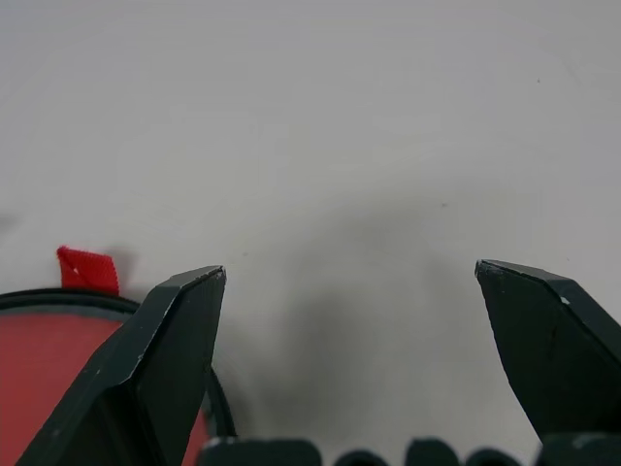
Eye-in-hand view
Tell me which of the spot at pixel [378, 339] and the spot at pixel [166, 363] sits nearer to the lens.
Answer: The spot at pixel [166, 363].
Tell me whether the spot at pixel [506, 319] is closer to the camera than the spot at pixel [390, 291]. Yes or no?
Answer: Yes.
What depth does the camera see the spot at pixel [600, 329] at (cm)?
Answer: 6.3 cm.
Between the spot at pixel [600, 329] and the spot at pixel [506, 319], what's the distance (cm)?
Answer: 2.6 cm.
Could you work out the distance between the spot at pixel [390, 291] and the spot at pixel [166, 363] (cm)?
Answer: 10.3 cm.
